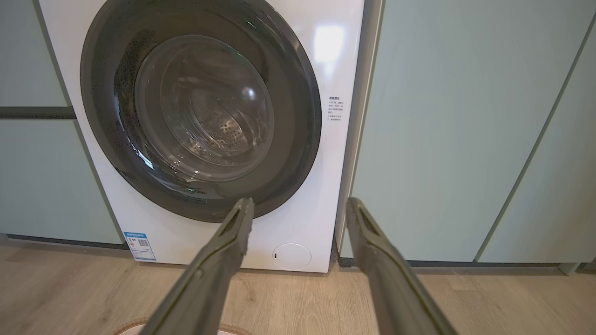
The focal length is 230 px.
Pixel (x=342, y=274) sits 72.5 centimeters from the camera.
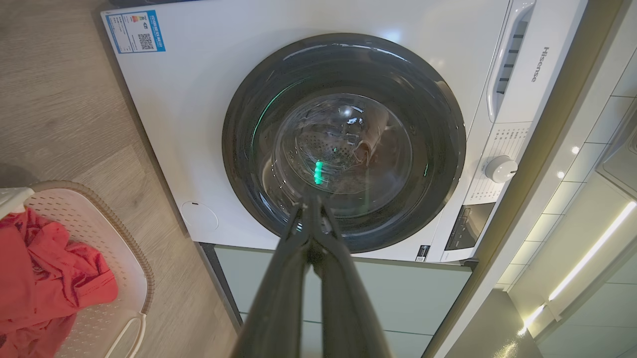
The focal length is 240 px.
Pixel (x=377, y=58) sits 38.0 centimeters from the camera.
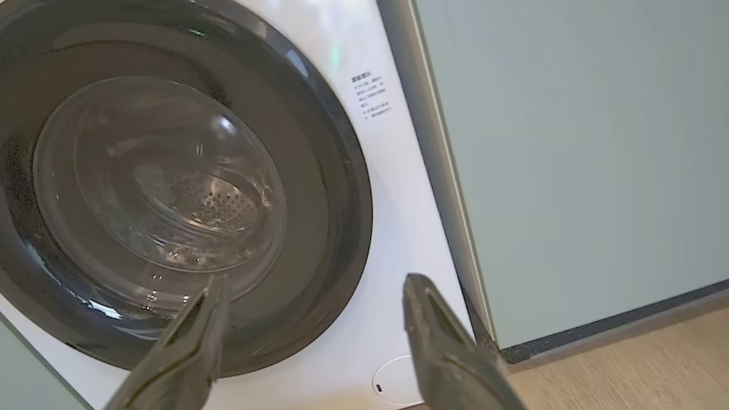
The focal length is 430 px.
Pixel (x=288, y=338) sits 55.3 centimeters from the camera.
